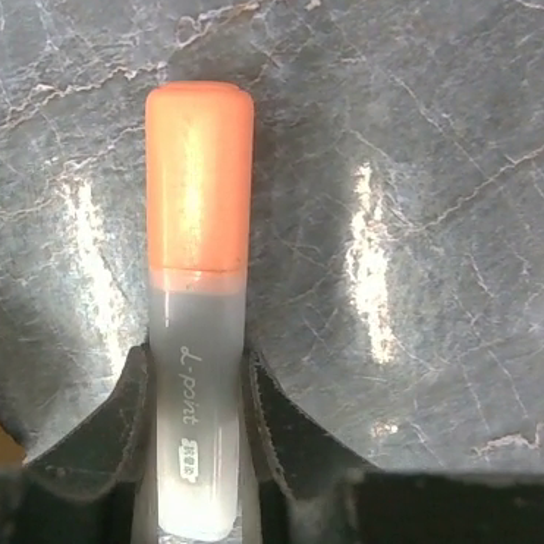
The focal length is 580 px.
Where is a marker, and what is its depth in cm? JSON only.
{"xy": [201, 122], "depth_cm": 11.8}
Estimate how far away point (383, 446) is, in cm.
15.5
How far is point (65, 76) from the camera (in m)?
0.138
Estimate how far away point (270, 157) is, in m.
0.138
